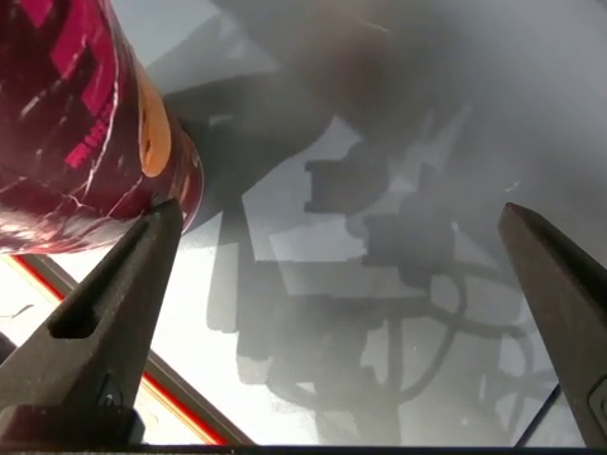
> Am I right that the spot at pixel (468,331) is closer to the camera than the spot at pixel (521,231), or not?
No.
> Is the spot at pixel (206,244) farther from the camera than the spot seen at (482,114), or is it the other way around?
The spot seen at (482,114).
> What's the depth of the spot at pixel (536,28) in this frame? Answer in m.
0.242 m.
> Tell me how far into the scene the spot at pixel (463,383) sits, measured from the camera. Answer in m.
0.198 m.
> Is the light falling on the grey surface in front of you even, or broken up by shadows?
Broken up by shadows
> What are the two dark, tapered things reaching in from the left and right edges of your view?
Your gripper's fingers
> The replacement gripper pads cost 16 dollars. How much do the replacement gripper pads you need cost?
The replacement gripper pads cost 16 dollars.
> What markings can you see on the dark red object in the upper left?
It has bright pink markings, an orange shape and thin pale crease-like lines.
